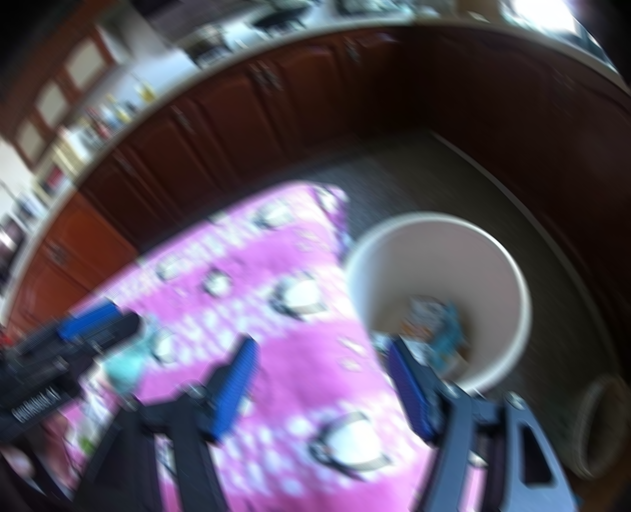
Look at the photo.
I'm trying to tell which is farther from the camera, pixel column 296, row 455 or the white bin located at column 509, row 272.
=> Given pixel column 296, row 455 and the white bin located at column 509, row 272, the farther one from the lens is the white bin located at column 509, row 272.
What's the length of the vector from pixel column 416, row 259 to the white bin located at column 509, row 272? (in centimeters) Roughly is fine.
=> The 3D distance between pixel column 416, row 259 and the white bin located at column 509, row 272 comes to 17cm.
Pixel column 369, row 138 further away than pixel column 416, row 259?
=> yes
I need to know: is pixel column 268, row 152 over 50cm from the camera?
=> yes
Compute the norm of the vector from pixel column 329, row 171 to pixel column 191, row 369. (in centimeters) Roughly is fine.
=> Measured in 3D, the distance from pixel column 329, row 171 to pixel column 191, row 369 is 124cm.
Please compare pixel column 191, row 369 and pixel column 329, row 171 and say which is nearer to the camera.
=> Checking pixel column 191, row 369 against pixel column 329, row 171, the one with less depth is pixel column 191, row 369.
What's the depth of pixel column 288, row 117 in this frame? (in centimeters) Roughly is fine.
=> The estimated depth of pixel column 288, row 117 from the camera is 98cm.
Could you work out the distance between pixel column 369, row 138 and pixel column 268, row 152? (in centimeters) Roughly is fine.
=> distance from pixel column 369, row 138 to pixel column 268, row 152 is roughly 56cm
